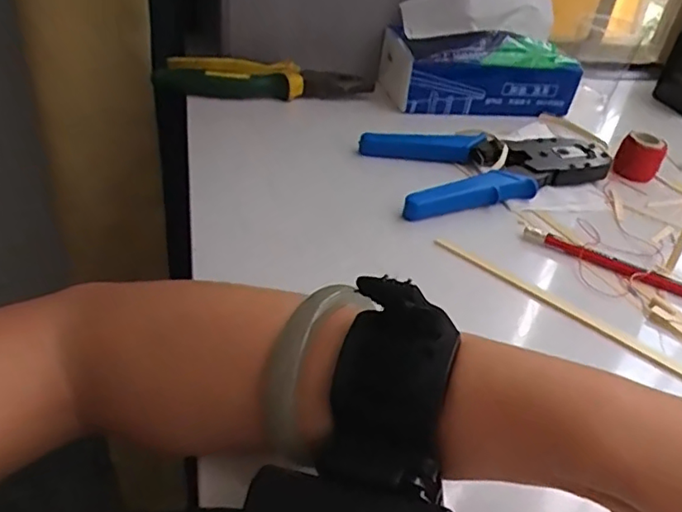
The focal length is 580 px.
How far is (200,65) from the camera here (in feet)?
1.667

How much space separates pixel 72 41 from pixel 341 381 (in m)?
0.535

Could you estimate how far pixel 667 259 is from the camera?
37.7 cm

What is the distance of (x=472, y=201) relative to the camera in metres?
0.408

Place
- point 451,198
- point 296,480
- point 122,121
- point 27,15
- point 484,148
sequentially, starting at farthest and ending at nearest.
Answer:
point 122,121 → point 27,15 → point 484,148 → point 451,198 → point 296,480

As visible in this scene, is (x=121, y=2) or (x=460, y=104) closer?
(x=121, y=2)

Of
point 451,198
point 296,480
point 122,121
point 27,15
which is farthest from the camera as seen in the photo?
point 122,121

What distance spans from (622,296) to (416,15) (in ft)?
1.092

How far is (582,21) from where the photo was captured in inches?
31.16

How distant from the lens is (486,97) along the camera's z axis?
544 mm

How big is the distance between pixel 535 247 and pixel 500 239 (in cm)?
2.3

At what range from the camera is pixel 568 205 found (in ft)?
1.421

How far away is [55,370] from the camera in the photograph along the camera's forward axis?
0.214 meters

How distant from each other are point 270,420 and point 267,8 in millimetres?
447

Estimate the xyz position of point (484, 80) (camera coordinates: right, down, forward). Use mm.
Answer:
(133, -164, 539)

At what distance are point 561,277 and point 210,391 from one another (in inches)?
9.41

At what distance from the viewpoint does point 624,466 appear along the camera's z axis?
14.6 cm

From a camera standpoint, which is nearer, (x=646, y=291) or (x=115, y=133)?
(x=646, y=291)

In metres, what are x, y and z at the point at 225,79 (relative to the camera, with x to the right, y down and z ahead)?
(-0.100, -0.153, 0.508)

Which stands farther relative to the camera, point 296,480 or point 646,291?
point 646,291

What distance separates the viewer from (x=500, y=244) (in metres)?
0.383

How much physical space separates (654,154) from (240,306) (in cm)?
40.4

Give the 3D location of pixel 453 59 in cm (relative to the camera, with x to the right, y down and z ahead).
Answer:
(10.4, -18.1, 53.3)
